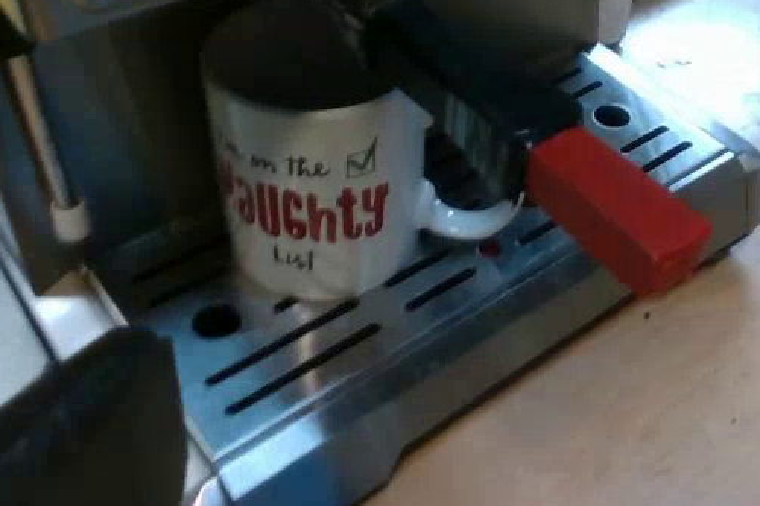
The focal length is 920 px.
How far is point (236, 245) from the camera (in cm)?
37.1
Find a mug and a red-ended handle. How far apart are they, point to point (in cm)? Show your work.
Mug: pixel (318, 145), depth ≈ 32.0 cm
Red-ended handle: pixel (633, 225), depth ≈ 21.5 cm
Offset in the image plane ≈ 9.5 cm
Depth offset = 32.0 − 21.5 = 10.5 cm
Distance = √(offset in the image plane² + depth offset²) = √(9.5² + 10.5²) = 14.2 cm
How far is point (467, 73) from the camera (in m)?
0.249
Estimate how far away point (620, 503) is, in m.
0.375
